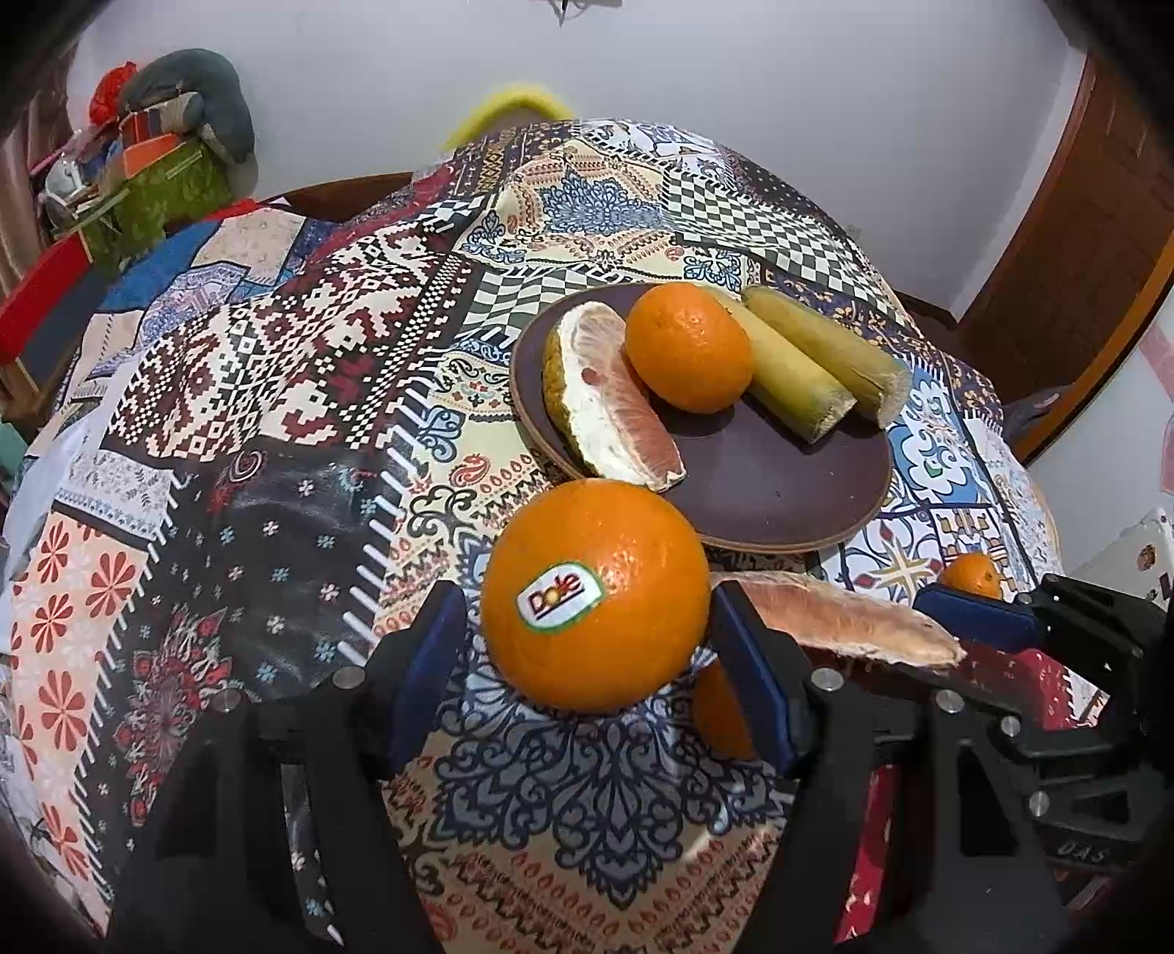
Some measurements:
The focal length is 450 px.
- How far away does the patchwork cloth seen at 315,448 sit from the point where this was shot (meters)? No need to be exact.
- 0.16 m
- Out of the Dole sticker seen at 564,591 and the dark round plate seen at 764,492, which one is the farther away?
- the dark round plate
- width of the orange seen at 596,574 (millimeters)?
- 57 mm
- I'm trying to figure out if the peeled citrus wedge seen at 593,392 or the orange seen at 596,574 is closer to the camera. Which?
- the orange
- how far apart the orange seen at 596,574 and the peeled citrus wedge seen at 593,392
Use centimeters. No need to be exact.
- 9 cm
